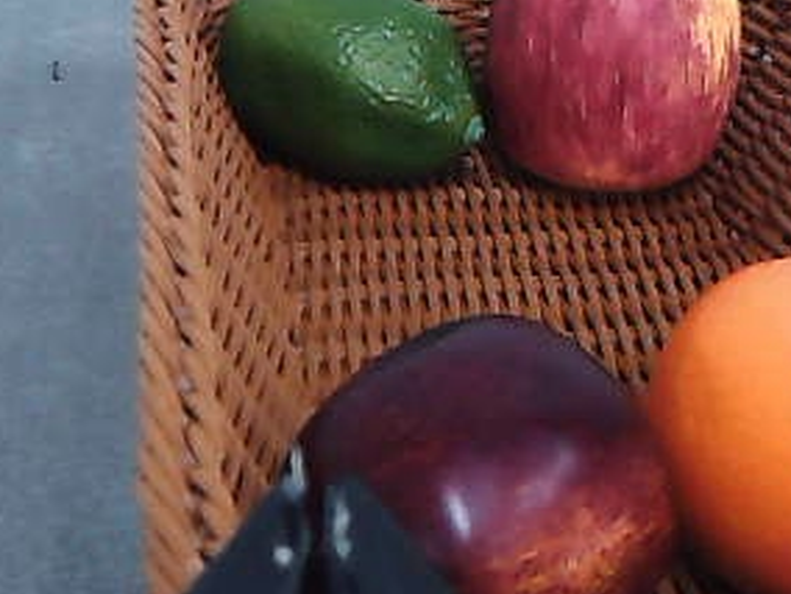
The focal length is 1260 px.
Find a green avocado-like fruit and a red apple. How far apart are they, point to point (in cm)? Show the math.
Green avocado-like fruit: pixel (349, 71), depth ~ 34.4 cm
Red apple: pixel (614, 65), depth ~ 33.0 cm
Difference across the image ~ 6.9 cm
Depth difference = 34.4 - 33.0 = 1.4 cm
Straight-line distance = sqrt(difference across the image**2 + depth difference**2) = sqrt(6.9**2 + 1.4**2) = 7.0 cm
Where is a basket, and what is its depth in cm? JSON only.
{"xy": [210, 383], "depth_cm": 21.7}
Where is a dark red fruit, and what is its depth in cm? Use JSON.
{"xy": [497, 481], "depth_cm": 19.6}
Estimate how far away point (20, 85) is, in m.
0.448
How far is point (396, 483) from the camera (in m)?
0.197
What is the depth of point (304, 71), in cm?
34.9
